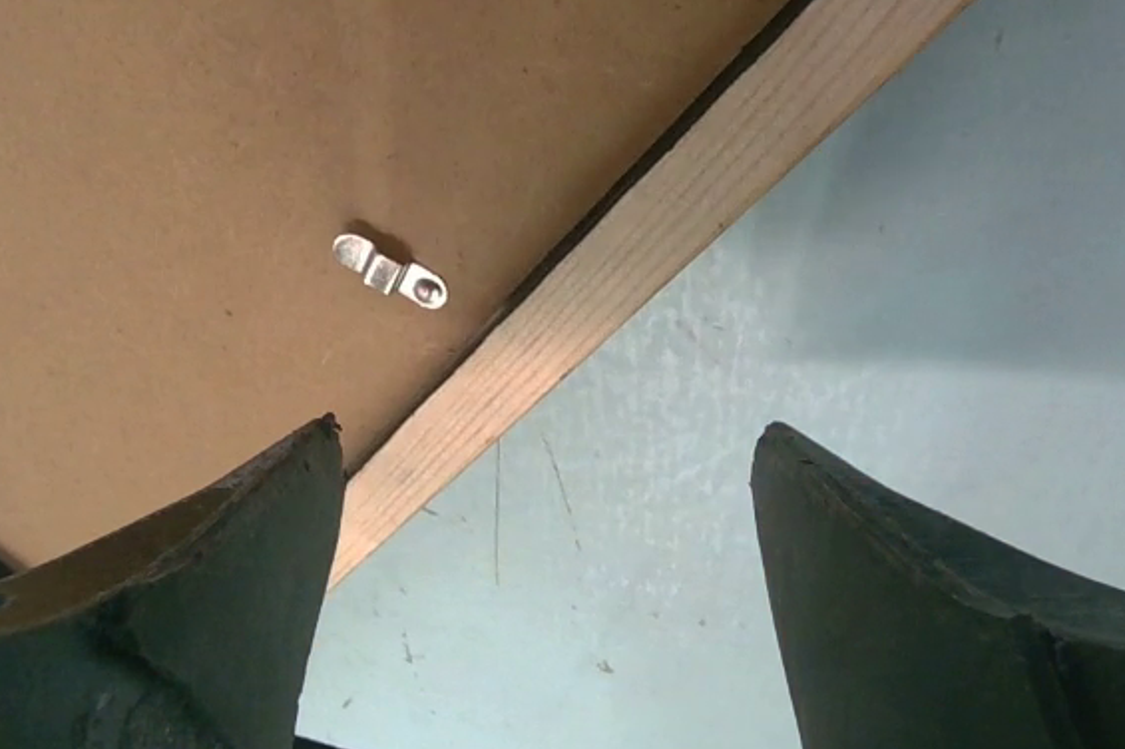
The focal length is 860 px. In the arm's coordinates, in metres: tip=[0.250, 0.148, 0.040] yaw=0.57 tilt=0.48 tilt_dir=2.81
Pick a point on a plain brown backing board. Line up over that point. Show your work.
Plain brown backing board: pixel (86, 76)
Going straight down, the gripper lands at: (592, 353)
Gap right in the picture ~ -0.101 m
Gap up in the picture ~ 0.050 m
Picture right, in the arm's axes = (cos(yaw), sin(yaw)) = (cos(0.57), sin(0.57)) = (0.842, 0.540)
Picture up, in the arm's axes = (-sin(yaw), cos(yaw)) = (-0.540, 0.842)
Move = gap right * picture right + gap up * picture up = -0.101 * (0.842, 0.540) + 0.050 * (-0.540, 0.842) = (-0.112, -0.012) m
Target = tip + move = (0.250, 0.148) + (-0.112, -0.012) = (0.138, 0.136) m
Length of the move = sqrt((-0.112)**2 + (-0.012)**2) = 0.113 m
Already lined up (within 0.02 m)? 0.113 >= 0.02, so no
